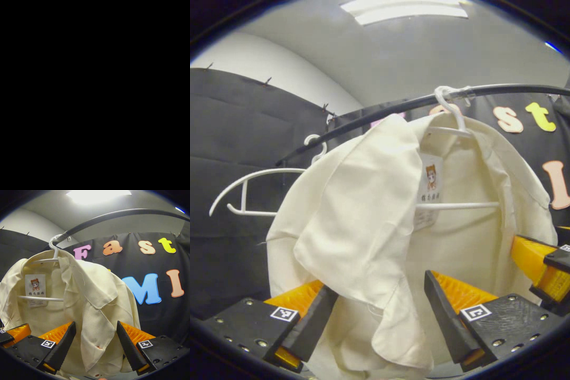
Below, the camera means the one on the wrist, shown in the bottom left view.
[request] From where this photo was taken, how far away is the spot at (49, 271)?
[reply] 18.7 cm
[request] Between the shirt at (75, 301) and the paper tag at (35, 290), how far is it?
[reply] 11.1 cm
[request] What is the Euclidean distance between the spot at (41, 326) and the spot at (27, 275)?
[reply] 15.2 cm
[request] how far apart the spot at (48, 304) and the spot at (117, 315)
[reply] 16.7 cm
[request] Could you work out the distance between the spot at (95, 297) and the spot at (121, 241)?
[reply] 99.0 cm
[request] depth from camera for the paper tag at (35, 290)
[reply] 16.6 cm
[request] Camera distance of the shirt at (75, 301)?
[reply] 14.4 cm
